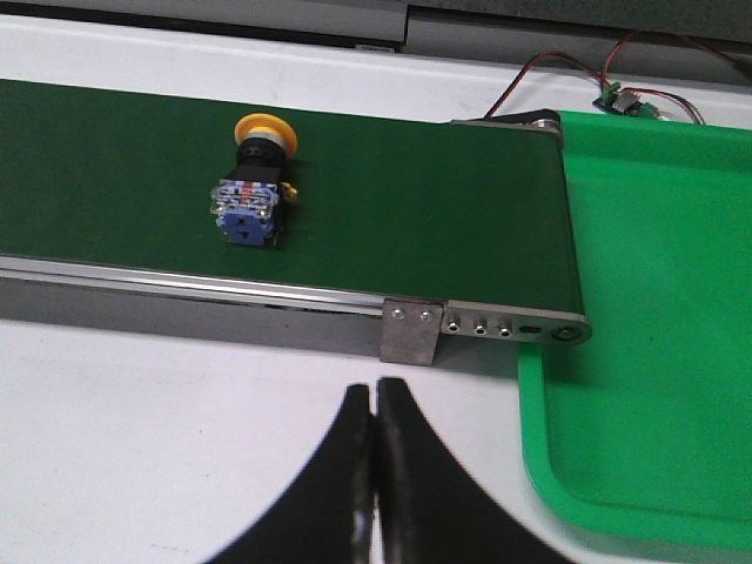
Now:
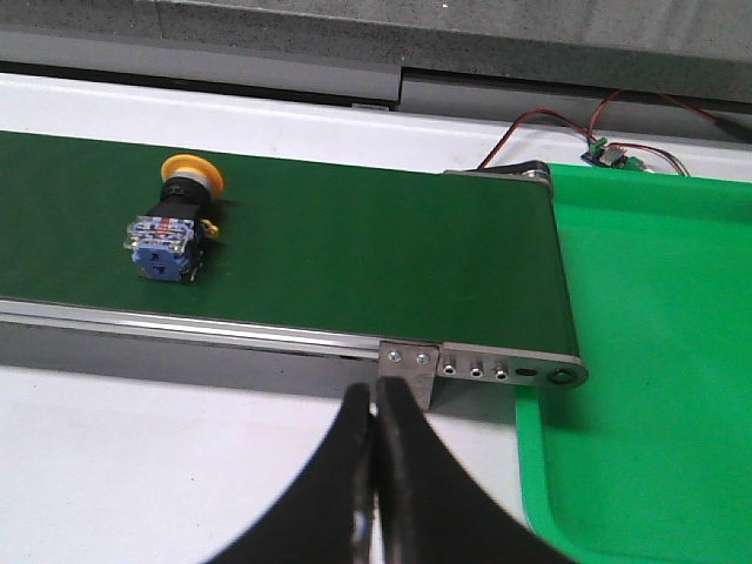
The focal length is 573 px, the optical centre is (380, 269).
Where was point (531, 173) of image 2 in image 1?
[541, 122]
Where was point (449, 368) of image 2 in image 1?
[453, 325]
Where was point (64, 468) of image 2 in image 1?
[75, 420]
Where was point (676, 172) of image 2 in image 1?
[691, 119]
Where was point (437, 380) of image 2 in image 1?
[441, 336]
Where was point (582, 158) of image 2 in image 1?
[594, 104]
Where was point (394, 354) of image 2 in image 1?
[398, 311]
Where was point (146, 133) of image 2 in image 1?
[142, 78]
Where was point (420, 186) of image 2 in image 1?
[425, 137]
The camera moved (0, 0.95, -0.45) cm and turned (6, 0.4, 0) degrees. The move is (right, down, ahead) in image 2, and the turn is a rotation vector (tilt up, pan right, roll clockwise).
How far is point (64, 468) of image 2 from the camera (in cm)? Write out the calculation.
In image 1: (75, 420)
Lens distortion: small
With the camera's turn undone = (75, 420) rotated by (-6, -0.4, 0) degrees = (59, 487)
Disparity in y = 487 - 468 = 19 px
Pixels from centre = 487 - 269 = 218 px
Depth = (focal length · move down - pixels from centre · move ahead) / disparity = (573 · 0.95 - 218 · (-0.45)) / 19 = (544.35 - (-98.1)) / 19 = 642.45 / 19 = 33.8 cm
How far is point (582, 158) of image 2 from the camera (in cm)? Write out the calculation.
In image 1: (594, 104)
Lens distortion: small
With the camera's turn undone = (594, 104) rotated by (-6, -0.4, 0) degrees = (584, 168)
Disparity in y = 168 - 158 = 10 px
Pixels from centre = 168 - 269 = -101 px
Depth = (focal length · move down - pixels from centre · move ahead) / disparity = (573 · 0.95 - (-101) · (-0.45)) / 10 = (544.35 - 45.45) / 10 = 498.9 / 10 = 49.9 cm
